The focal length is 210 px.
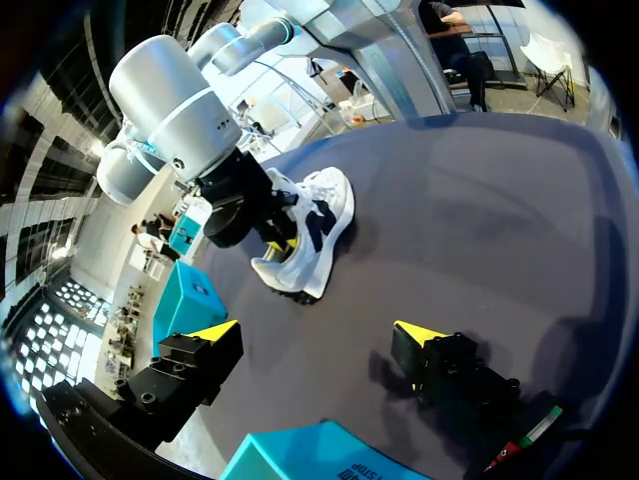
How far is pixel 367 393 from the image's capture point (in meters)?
0.22

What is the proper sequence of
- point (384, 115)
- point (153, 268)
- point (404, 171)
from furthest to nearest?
point (153, 268)
point (384, 115)
point (404, 171)

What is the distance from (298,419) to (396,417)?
0.534 ft

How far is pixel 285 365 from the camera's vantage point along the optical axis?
1.075 feet

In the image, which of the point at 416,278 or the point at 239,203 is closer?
the point at 239,203

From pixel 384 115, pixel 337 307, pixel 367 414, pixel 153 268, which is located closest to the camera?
pixel 367 414

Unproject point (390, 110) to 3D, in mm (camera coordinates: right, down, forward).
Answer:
(329, -604, 769)

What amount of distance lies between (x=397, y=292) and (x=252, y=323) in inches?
12.98

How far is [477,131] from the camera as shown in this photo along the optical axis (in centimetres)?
28.9

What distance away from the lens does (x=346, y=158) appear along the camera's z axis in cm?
52.5

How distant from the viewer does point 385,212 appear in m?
0.36

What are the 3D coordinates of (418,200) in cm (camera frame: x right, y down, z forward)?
(17.0, -7.5, 32.1)

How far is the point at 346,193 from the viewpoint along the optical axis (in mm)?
408

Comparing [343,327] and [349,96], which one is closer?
[343,327]

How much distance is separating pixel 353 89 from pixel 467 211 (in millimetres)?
2632

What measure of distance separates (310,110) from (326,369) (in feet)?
12.37

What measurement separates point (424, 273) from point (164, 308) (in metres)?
0.93

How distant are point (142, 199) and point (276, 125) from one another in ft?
15.09

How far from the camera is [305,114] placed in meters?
3.17

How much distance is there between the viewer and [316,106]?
3.03 metres

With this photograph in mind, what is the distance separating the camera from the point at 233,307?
52.5cm

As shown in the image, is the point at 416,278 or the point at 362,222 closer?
the point at 416,278

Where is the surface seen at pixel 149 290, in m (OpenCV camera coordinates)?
(-6.436, 1.735, 6.057)
